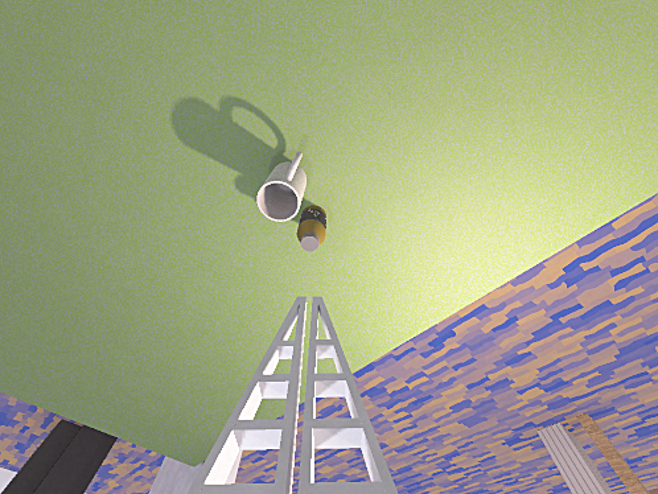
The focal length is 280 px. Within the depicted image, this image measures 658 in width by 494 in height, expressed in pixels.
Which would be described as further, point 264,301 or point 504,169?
point 264,301

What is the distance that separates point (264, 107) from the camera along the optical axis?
458 millimetres

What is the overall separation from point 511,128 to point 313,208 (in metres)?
0.363

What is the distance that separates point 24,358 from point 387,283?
41.80 inches

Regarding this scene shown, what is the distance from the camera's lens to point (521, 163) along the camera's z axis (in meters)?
0.497

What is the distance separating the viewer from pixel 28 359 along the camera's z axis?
81.3cm

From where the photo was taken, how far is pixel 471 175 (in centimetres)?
50.9

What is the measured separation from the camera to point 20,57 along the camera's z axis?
1.405ft

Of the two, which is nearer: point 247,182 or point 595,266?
point 247,182

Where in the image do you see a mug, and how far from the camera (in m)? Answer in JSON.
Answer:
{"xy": [282, 196], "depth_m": 0.522}

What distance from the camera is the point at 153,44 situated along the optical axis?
1.367 ft

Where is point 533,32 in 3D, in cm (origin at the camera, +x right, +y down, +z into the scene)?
(29.3, -30.8, 40.1)

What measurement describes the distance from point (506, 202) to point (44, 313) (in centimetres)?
111.4

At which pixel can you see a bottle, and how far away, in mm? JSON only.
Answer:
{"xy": [312, 227], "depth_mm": 478}

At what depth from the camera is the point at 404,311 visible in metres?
0.684

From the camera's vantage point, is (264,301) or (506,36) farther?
(264,301)

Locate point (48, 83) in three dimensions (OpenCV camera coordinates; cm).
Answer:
(-45.3, -26.3, 44.6)

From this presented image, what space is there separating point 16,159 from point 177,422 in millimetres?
899

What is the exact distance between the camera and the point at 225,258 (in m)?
0.614
